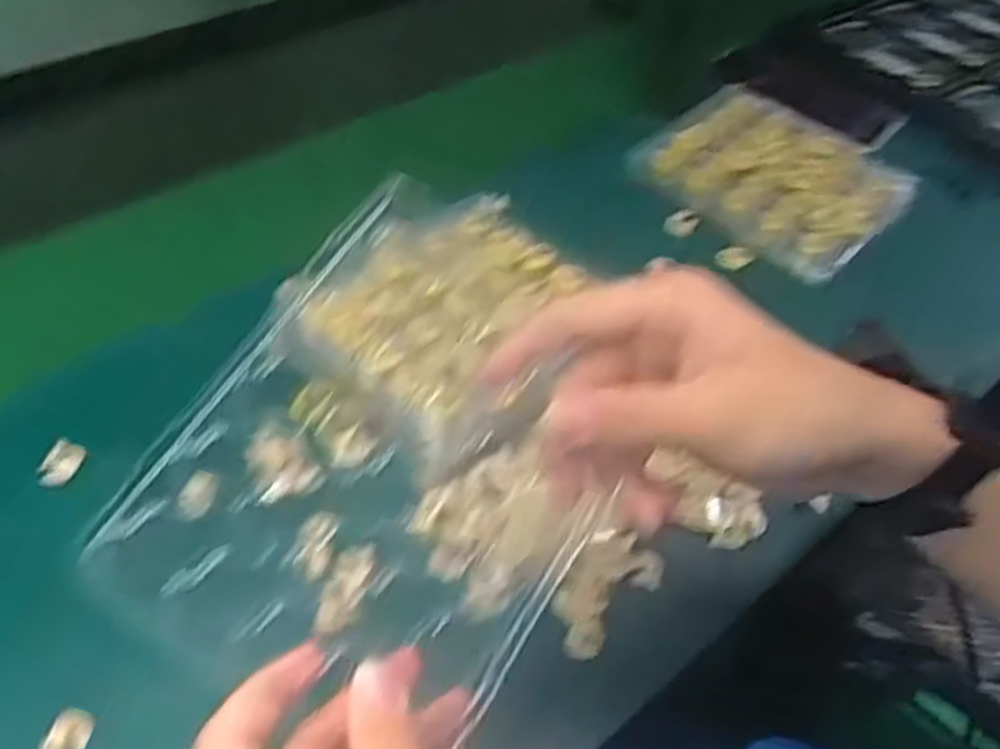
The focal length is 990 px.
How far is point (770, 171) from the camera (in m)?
0.722
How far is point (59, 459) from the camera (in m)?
0.514
